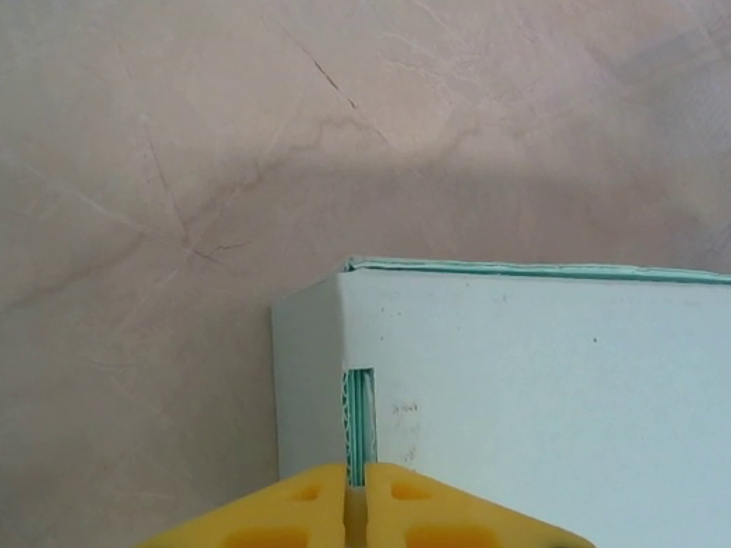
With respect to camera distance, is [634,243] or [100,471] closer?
[100,471]

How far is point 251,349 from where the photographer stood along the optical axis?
0.129m

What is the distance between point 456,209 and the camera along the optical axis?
0.617ft

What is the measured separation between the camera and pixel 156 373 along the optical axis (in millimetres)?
113

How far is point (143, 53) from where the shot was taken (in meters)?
0.124

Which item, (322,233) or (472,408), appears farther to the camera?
(322,233)

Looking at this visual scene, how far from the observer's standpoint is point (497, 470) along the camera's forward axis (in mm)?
109

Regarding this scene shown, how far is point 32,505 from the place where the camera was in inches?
3.73

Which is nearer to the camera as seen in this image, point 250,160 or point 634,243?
point 250,160

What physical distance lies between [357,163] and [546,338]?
76 mm

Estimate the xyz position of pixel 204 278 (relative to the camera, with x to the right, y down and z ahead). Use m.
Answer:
(-0.037, 0.001, 0.124)

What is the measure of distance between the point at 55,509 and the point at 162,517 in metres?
0.020

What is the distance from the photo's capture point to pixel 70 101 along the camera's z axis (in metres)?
0.112

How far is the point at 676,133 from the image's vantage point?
13.49 inches

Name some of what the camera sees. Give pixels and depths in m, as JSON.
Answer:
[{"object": "paper box", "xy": [584, 425], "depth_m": 0.120}]

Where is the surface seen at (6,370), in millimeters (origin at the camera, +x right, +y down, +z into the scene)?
(-64, 17, 96)

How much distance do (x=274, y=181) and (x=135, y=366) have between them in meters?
0.058

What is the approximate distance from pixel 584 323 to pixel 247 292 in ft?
0.254
